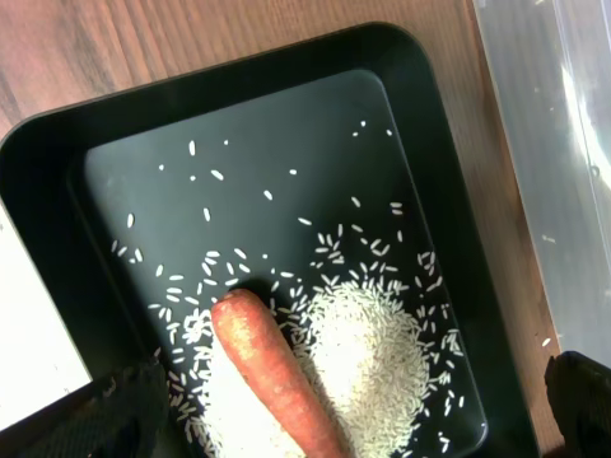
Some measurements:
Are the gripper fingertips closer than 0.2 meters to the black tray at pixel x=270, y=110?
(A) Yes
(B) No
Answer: (A) Yes
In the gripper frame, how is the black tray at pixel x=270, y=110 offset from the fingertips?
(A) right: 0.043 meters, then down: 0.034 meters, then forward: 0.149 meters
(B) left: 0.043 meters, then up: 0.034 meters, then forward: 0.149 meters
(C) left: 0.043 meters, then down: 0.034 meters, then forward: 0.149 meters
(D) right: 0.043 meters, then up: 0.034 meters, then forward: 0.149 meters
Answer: (B) left: 0.043 meters, then up: 0.034 meters, then forward: 0.149 meters
